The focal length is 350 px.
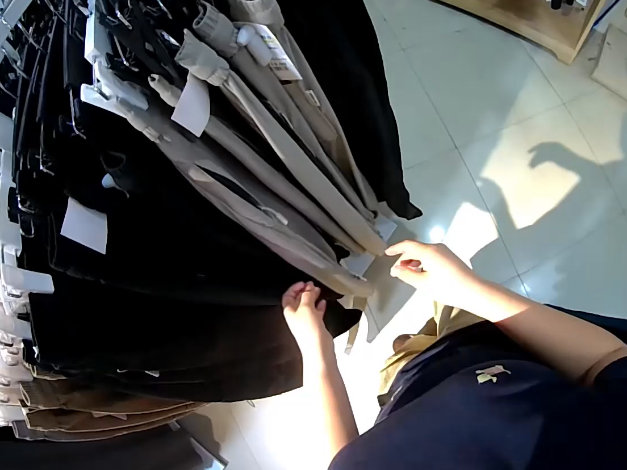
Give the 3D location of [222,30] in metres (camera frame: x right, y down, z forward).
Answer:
(-0.080, -0.155, 0.235)

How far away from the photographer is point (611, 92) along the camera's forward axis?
1.066 meters

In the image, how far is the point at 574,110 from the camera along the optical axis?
1136 millimetres

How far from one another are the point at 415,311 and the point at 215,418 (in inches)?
42.47

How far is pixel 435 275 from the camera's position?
1.263ft

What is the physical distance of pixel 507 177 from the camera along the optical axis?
48.79 inches

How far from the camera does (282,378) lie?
26.47 inches

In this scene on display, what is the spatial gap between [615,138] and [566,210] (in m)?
0.444

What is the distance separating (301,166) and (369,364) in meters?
1.102

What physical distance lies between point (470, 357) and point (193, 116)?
422 millimetres

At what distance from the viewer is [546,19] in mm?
1133

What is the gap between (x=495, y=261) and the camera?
1.256 meters

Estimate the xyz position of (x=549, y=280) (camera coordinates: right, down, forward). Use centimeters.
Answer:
(92.1, 21.7, 115.4)

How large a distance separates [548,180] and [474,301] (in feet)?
3.774

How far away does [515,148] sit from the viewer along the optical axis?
48.16 inches

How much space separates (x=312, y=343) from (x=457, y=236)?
101.3 centimetres

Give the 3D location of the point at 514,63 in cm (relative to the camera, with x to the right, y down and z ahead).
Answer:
(87.8, -76.0, 122.9)

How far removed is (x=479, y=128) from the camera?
1.302m
